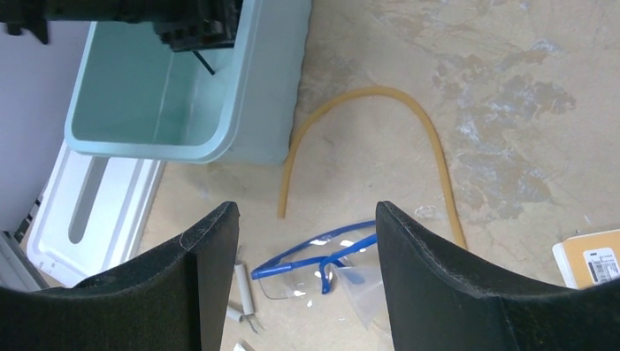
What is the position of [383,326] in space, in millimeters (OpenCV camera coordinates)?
(70, 143, 365)

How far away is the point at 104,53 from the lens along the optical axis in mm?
415

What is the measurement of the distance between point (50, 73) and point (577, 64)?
0.705 metres

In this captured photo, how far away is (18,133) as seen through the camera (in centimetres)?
60.7

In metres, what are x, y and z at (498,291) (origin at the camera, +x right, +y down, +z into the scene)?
(0.031, 0.019, 0.064)

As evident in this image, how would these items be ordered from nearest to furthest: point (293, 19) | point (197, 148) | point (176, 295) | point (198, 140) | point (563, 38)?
point (176, 295) < point (197, 148) < point (563, 38) < point (293, 19) < point (198, 140)

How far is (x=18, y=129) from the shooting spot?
0.604m

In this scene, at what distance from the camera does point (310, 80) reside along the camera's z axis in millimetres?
450

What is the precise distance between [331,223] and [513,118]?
202 mm

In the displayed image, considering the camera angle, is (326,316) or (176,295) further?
(326,316)

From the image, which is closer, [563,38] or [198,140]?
[563,38]

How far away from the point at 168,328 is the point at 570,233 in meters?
0.342

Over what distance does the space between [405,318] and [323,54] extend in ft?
1.281

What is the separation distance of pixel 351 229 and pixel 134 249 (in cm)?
30.5

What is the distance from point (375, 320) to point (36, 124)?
0.611m

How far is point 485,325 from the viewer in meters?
0.057

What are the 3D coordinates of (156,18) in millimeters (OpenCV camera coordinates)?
(-122, -126, 304)

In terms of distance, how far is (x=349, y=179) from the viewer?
406 mm

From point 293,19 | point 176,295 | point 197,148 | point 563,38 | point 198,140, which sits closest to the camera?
point 176,295

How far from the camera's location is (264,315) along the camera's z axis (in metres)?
0.419

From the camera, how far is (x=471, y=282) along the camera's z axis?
0.236 feet

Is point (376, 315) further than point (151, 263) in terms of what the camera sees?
Yes

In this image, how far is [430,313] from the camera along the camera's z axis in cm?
8.2
